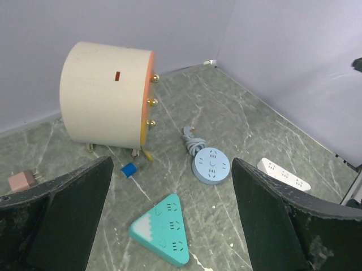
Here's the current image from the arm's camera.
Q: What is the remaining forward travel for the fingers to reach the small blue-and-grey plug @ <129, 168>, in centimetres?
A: approx. 21.2 cm
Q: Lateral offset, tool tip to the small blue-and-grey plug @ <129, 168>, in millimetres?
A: left by 132 mm
